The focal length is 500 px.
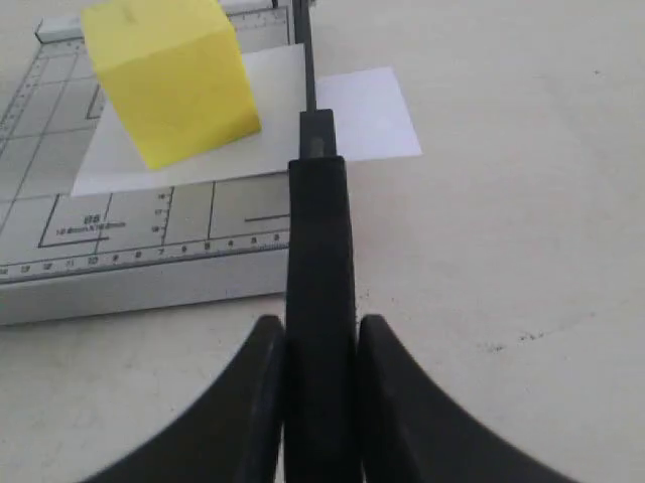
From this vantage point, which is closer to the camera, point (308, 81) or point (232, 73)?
point (232, 73)

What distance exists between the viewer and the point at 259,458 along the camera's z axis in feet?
0.21

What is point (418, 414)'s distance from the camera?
7.6 cm

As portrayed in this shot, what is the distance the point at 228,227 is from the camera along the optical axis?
0.21 metres

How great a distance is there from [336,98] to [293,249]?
0.692 feet

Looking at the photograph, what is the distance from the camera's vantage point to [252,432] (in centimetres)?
7.0

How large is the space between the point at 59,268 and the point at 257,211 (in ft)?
0.28

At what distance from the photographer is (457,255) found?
0.763 ft

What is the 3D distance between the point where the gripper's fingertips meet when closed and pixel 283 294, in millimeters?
111

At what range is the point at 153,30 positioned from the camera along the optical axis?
0.694 ft

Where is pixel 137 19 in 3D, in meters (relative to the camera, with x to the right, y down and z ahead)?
(-0.080, -0.088, 0.218)

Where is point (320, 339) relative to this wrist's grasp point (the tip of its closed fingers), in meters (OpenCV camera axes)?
(0.001, -0.007, -0.016)

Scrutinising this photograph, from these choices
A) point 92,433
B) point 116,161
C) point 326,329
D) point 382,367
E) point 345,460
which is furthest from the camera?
point 116,161

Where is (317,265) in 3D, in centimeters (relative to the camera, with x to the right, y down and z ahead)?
(-0.1, 1.1, 12.0)

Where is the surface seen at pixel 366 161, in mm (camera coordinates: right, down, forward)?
(25, -34, 278)

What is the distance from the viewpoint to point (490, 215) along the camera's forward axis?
244 millimetres

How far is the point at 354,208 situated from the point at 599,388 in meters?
0.13

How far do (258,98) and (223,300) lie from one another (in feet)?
0.36

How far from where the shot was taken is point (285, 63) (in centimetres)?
28.5

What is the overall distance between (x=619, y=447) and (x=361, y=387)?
0.14m

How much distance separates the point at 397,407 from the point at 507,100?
258 millimetres

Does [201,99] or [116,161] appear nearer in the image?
[201,99]

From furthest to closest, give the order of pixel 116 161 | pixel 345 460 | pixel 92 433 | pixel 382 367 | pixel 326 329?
1. pixel 116 161
2. pixel 92 433
3. pixel 326 329
4. pixel 382 367
5. pixel 345 460

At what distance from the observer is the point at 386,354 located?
0.09 meters

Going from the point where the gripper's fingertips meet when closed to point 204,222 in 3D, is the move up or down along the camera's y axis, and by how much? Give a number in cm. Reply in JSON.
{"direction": "up", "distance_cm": 3.1}

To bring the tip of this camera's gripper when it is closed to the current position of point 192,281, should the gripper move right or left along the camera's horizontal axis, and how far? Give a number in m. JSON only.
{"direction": "left", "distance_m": 0.054}

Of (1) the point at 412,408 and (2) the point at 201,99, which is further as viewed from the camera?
(2) the point at 201,99
